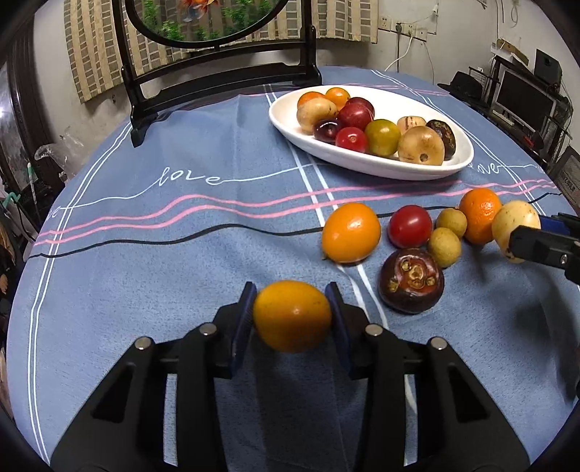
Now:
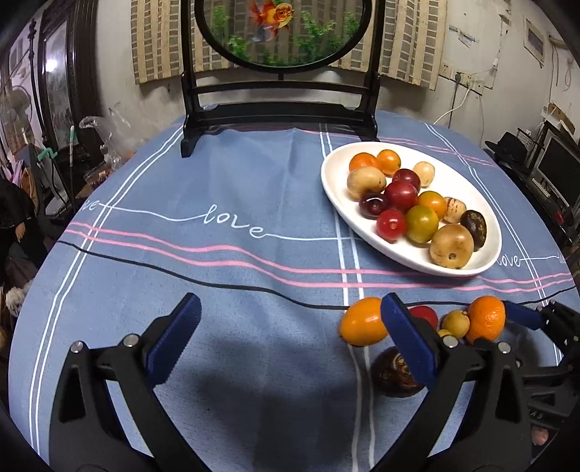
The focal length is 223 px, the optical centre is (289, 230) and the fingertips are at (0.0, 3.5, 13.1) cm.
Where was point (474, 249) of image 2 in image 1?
[445, 155]
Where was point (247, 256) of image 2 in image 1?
[205, 199]
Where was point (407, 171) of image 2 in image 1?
[358, 98]
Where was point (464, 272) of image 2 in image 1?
[441, 168]
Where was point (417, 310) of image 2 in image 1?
[405, 209]
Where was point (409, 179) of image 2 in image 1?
[361, 104]
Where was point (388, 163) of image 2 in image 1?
[337, 99]
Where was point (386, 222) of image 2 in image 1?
[345, 139]
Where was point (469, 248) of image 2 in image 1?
[440, 147]
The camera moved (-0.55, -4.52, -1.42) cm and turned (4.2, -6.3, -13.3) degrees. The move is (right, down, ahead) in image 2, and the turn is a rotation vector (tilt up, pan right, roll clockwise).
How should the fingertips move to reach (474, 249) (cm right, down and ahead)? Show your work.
Match in image 1: (445, 155)
Lens distortion: too large to triangulate
Estimated depth ≈ 19.9 cm
Right of the camera ≈ 22.1 cm
Down from the camera ≈ 2.4 cm
From the fingertips = (right, down, depth) − fingertips = (22.1, 2.4, 19.9) − (0.0, 3.5, 13.1) = (22.1, -1.1, 6.8) cm
If I closed now, would that point be between the fingertips? no
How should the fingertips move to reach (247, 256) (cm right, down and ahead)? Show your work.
Match in image 1: (205, 199)
Lens distortion: small
With the camera's turn undone = (205, 199) rotated by (-4.2, 6.3, 13.3) degrees = (239, 201)
Disparity in y = 201 − 256 = -55 px
Pixels from centre = 201 − 230 = -29 px
Depth = (focal length × move down − pixels from centre × move ahead) / disparity = (223 × (-4.52) − (-29) × (-1.42)) / (-55) = (-1007.96 − 41.18) / (-55) = -1049.14 / (-55) = 19.1 cm
Right of the camera = (x − centre x) × depth / focal length = (247 − 289) × 19.1 / 223 = -3.6 cm
Down from the camera = (y − centre y) × depth / focal length = (256 − 230) × 19.1 / 223 = 2.2 cm
From the fingertips = (right, down, depth) − fingertips = (-3.6, 2.2, 19.1) − (0.0, 3.5, 13.1) = (-3.6, -1.3, 6.0) cm
If I closed now, would that point be between the fingertips? no
